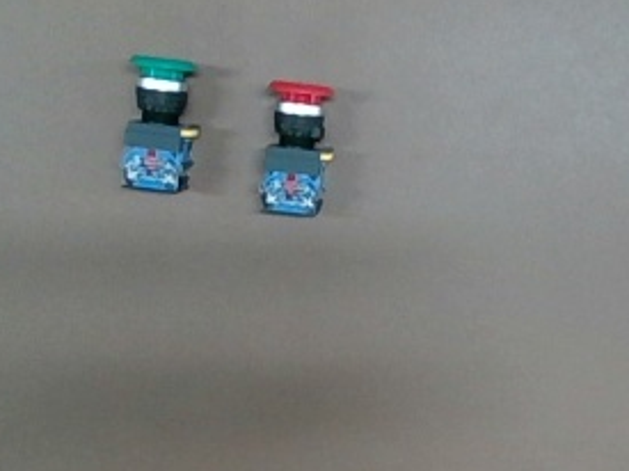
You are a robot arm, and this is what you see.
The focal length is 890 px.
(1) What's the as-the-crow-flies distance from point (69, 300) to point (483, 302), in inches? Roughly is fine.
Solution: 10 inches.
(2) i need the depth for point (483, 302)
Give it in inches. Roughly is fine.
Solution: 22 inches.
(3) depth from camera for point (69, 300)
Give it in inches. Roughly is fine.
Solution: 23 inches.
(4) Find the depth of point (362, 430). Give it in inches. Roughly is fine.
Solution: 23 inches.
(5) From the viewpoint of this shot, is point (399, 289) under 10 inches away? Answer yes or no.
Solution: No.
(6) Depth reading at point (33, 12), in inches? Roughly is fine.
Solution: 22 inches.
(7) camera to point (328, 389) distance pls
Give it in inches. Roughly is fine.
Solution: 23 inches.
